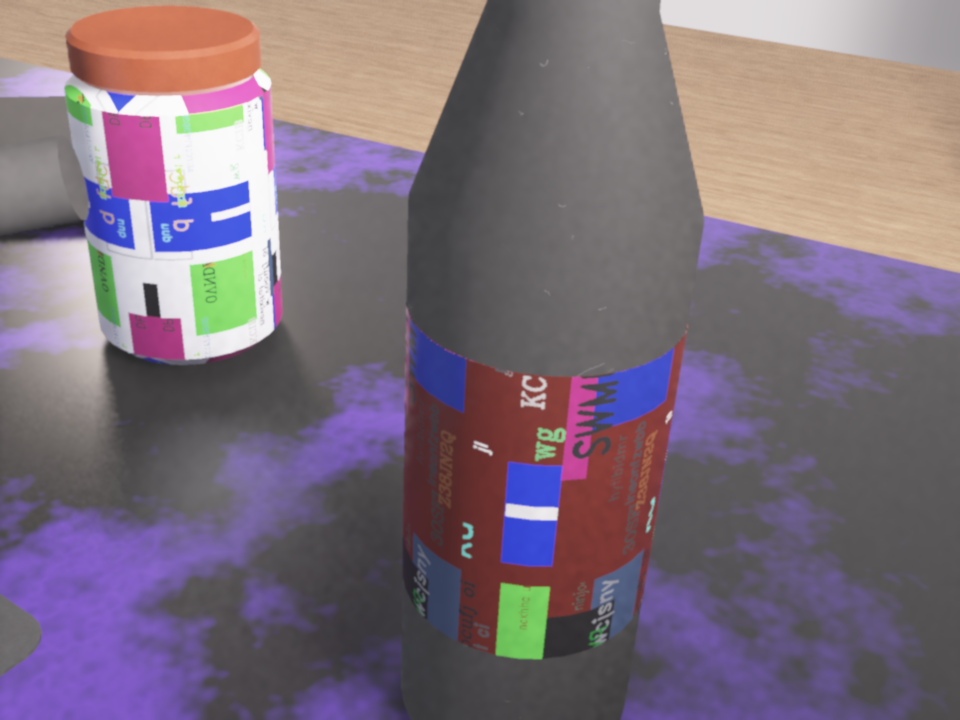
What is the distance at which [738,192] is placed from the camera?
10.126ft

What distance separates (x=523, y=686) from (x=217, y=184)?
0.217 meters

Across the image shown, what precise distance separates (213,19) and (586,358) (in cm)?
25.5

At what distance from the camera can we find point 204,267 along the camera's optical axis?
1.307 feet

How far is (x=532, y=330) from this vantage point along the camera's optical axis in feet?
0.671

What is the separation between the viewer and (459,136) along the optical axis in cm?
20.3

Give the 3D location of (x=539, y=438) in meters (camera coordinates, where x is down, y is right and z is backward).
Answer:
(0.015, 0.012, -0.216)

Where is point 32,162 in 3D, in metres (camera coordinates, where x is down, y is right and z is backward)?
(-0.048, -0.109, -0.267)

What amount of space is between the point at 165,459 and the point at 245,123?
120mm

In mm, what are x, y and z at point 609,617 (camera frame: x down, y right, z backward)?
(59, 29, -250)

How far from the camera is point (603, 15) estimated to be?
0.619ft

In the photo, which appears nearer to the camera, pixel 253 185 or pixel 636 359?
pixel 636 359

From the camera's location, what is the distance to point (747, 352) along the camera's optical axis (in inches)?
17.80

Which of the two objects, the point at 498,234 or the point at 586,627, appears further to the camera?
the point at 586,627

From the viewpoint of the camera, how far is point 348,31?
4.360 meters

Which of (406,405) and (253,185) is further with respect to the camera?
(253,185)

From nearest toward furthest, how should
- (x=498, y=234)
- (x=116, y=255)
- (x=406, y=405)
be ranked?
(x=498, y=234) → (x=406, y=405) → (x=116, y=255)

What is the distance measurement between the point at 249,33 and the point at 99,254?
98mm

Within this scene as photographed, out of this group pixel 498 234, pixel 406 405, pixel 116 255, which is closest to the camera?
pixel 498 234

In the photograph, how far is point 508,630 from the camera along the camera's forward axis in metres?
0.244

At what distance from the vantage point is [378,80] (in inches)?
150.57

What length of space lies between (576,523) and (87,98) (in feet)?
0.798

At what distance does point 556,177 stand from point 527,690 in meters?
0.123
